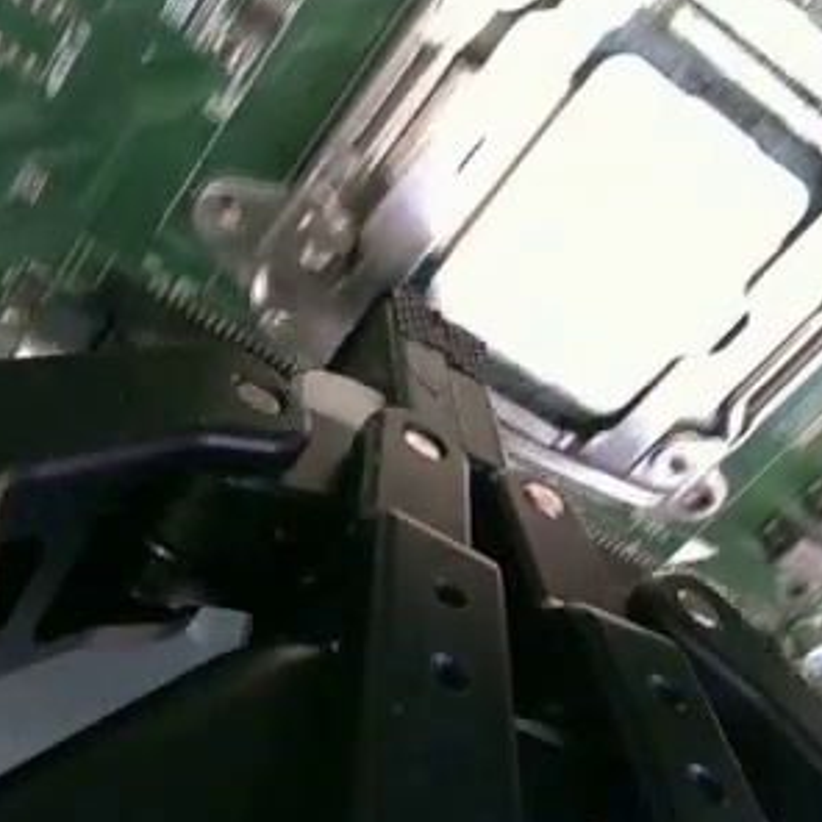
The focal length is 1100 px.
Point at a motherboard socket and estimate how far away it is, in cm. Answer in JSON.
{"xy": [370, 154], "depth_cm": 15.0}
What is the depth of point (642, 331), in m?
0.165
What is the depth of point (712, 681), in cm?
11.2
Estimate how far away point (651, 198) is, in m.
0.153
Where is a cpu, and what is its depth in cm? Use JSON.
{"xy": [634, 223], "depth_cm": 15.5}
